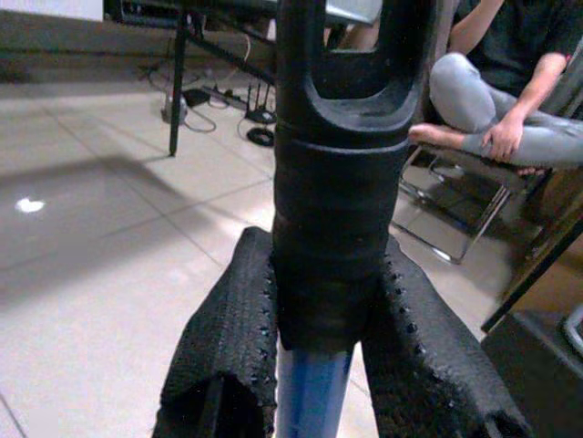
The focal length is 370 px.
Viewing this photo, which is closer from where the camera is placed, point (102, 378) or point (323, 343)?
point (323, 343)

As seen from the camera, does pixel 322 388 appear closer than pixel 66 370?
Yes

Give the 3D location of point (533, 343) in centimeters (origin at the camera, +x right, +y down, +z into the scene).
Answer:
(47.5, 25.3, 72.3)

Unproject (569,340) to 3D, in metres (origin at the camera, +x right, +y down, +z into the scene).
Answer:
(0.534, 0.242, 0.708)

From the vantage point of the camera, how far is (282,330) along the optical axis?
84 mm

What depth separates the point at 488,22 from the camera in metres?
1.187

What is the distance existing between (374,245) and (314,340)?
0.088 feet

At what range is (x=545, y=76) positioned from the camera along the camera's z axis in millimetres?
1180

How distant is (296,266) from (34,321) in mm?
893

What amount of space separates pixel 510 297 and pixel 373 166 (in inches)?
47.24

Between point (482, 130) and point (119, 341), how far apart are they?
119.9 centimetres

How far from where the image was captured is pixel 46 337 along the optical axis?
73.8 centimetres

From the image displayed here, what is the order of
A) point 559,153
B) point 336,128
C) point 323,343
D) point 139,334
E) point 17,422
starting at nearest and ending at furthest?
point 336,128, point 323,343, point 17,422, point 139,334, point 559,153

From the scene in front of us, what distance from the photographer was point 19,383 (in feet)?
2.163

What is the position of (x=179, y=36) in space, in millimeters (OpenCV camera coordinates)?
(-354, -560, 1161)

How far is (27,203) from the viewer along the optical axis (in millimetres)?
998

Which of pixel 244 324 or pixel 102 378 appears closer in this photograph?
pixel 244 324

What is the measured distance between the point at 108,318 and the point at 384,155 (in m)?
0.885

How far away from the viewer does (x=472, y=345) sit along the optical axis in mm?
64

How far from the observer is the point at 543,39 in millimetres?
1227

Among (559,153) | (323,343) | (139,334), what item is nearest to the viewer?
(323,343)

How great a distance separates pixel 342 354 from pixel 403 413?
0.085 feet

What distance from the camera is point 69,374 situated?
69.4cm
